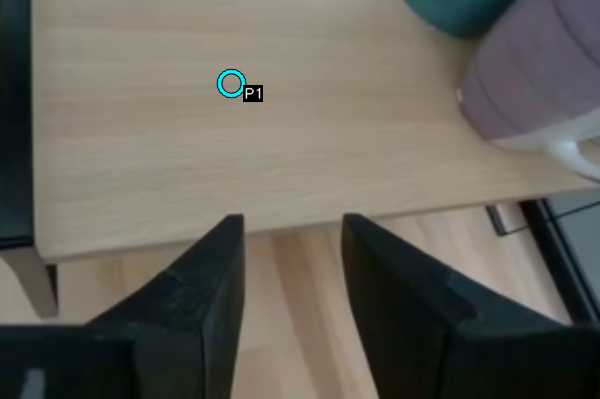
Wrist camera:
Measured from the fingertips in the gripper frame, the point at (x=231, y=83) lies 2.3 cm to the left, 1.0 cm up and 12.8 cm forward.
